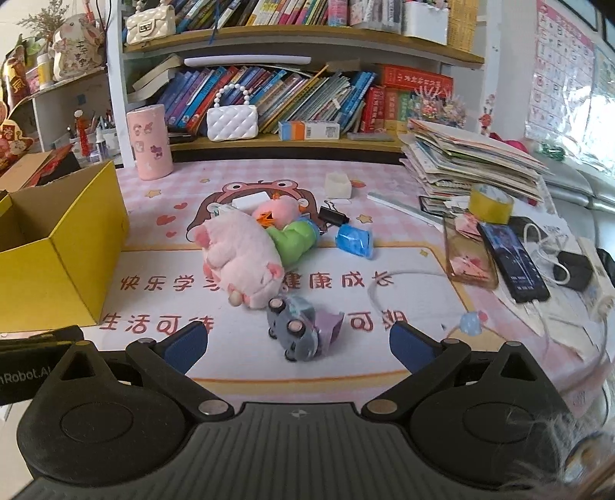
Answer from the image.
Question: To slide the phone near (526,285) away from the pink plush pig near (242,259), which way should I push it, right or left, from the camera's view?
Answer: Right

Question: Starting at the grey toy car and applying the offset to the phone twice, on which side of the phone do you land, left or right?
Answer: Right

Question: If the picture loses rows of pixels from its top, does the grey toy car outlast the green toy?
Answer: Yes

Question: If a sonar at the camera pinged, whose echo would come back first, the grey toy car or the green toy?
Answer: The grey toy car

